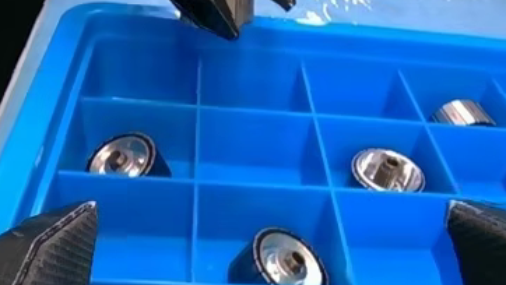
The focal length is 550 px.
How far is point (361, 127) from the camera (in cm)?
26.7
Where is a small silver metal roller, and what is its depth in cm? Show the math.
Location: (379, 168)
Endpoints: (351, 168), (422, 172)
Size in pixels = √((422 − 351)² + (172 − 168)²) = 71 px
Real size ≈ 3.2 cm
Distance = focal length × real size ÷ size in pixels = 550 × 3.2 ÷ 71 = 24.8 cm
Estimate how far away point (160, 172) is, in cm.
24.0
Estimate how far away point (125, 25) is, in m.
0.284
